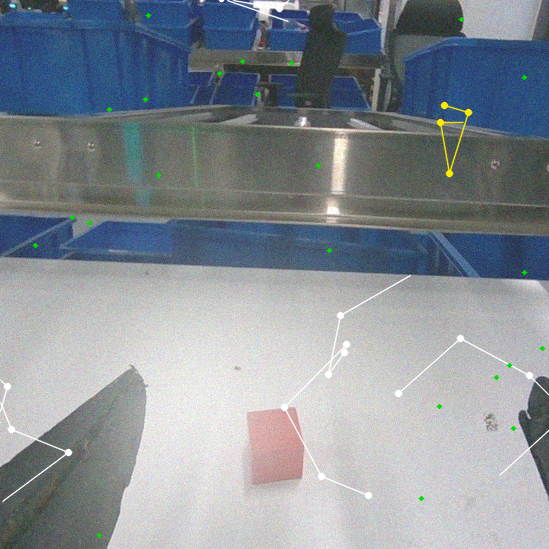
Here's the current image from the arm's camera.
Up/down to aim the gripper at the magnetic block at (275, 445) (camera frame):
Down.
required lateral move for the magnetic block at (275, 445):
Left.
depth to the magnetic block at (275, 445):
29.9 cm.
